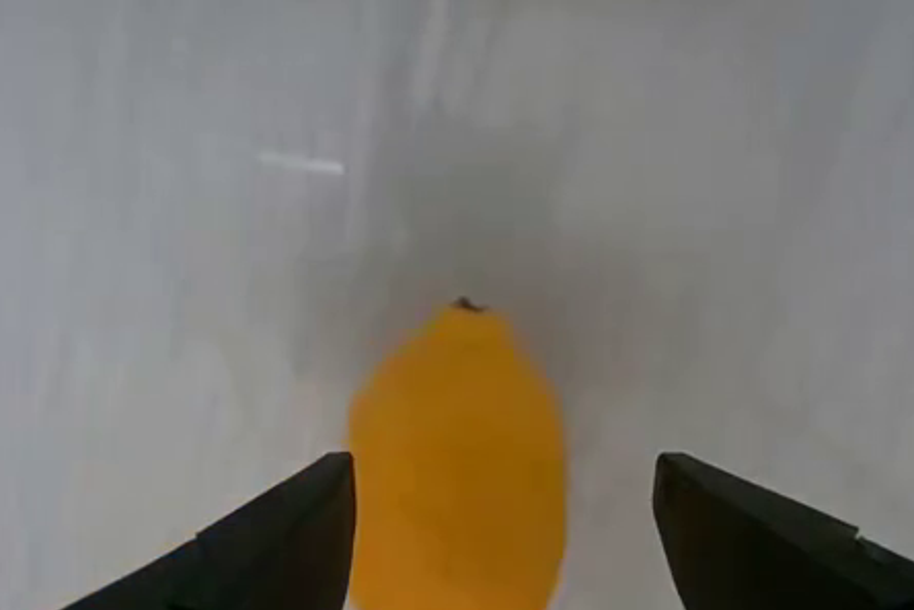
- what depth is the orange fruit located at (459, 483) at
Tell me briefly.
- Depth: 11.8 cm.
